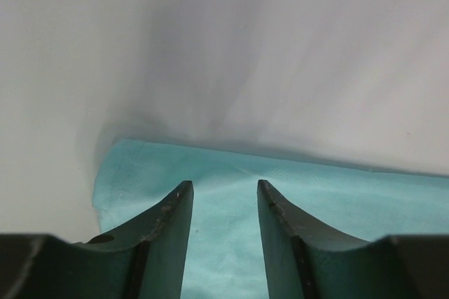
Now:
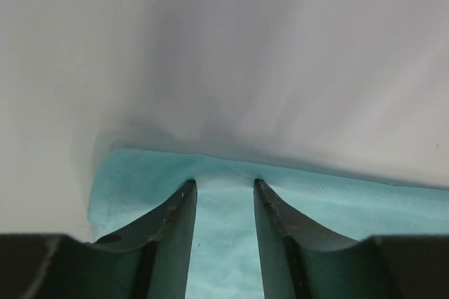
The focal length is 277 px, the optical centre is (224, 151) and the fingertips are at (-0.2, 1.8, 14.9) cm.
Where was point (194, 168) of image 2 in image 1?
[194, 158]
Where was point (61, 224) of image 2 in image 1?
[66, 209]
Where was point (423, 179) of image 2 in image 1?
[398, 165]
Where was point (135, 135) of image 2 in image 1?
[137, 128]
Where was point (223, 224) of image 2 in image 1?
[219, 211]
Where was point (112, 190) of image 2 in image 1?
[116, 177]
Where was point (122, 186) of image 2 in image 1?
[125, 174]
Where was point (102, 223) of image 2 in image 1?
[104, 208]
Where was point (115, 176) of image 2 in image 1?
[119, 165]
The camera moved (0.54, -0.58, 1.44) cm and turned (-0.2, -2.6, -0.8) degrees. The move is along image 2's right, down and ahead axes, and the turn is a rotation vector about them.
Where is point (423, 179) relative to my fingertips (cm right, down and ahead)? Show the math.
Match in image 1: (398, 165)
Lens distortion: small
With the camera's turn undone = (398, 165) rotated by (0.2, 2.6, 0.8) degrees = (416, 167)
Disparity in y = 167 - 179 = -12 px
Pixels from centre = 167 - 151 = 16 px
Depth = (focal length × move down - pixels from centre × move ahead) / disparity = (277 × (-0.58) - 16 × 1.44) / (-12) = (-160.66 - 23.04) / (-12) = -183.7 / (-12) = 15.3 cm
Right of the camera = (x - centre x) × depth / focal length = (423 - 224) × 15.3 / 277 = 11.0 cm
Down from the camera = (y - centre y) × depth / focal length = (179 - 151) × 15.3 / 277 = 1.5 cm
Offset = (right, down, depth) - fingertips = (11.0, 1.5, 15.3) - (-0.2, 1.8, 14.9) = (11.2, -0.3, 0.4) cm
If I closed now, would that point be between the fingertips? no
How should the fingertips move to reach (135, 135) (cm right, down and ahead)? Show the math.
Match in image 1: (137, 128)
Lens distortion: small
With the camera's turn undone = (137, 128) rotated by (0.2, 2.6, 0.8) degrees = (151, 126)
Disparity in x = 151 - 135 = 16 px
Pixels from centre = 151 - 224 = -73 px
Depth = (focal length × move right - pixels from centre × move ahead) / disparity = (277 × 0.54 - (-73) × 1.44) / 16 = (149.58 - (-105.12)) / 16 = 254.7 / 16 = 15.9 cm
Right of the camera = (x - centre x) × depth / focal length = (135 - 224) × 15.9 / 277 = -5.1 cm
Down from the camera = (y - centre y) × depth / focal length = (135 - 151) × 15.9 / 277 = -0.9 cm
Offset = (right, down, depth) - fingertips = (-5.1, -0.9, 15.9) - (-0.2, 1.8, 14.9) = (-4.9, -2.7, 1.0) cm
If I closed now, would that point be between the fingertips? no
